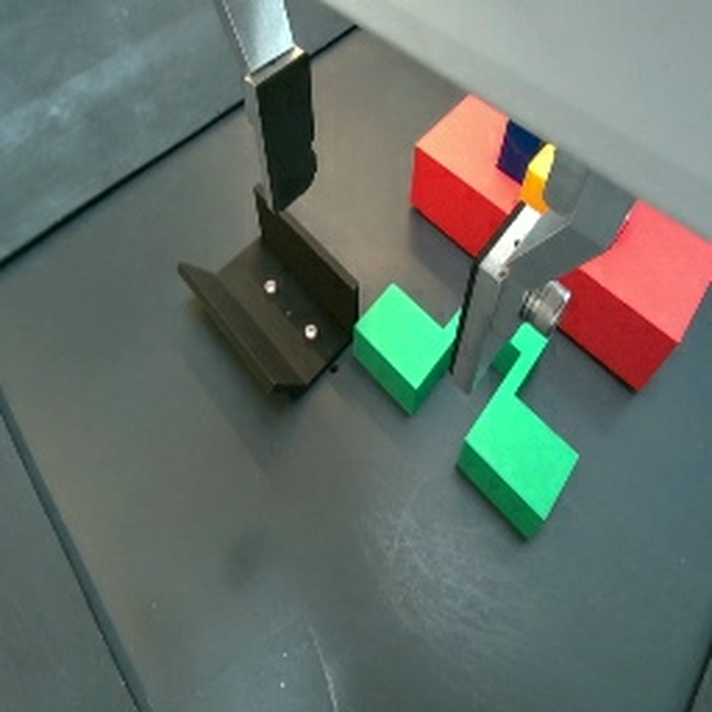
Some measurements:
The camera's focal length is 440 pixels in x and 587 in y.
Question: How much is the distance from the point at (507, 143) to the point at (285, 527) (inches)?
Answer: 11.1 inches

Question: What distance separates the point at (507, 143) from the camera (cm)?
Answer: 35.1 centimetres

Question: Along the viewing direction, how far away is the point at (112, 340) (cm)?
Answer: 35.8 centimetres

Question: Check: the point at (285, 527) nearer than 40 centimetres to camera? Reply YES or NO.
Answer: YES

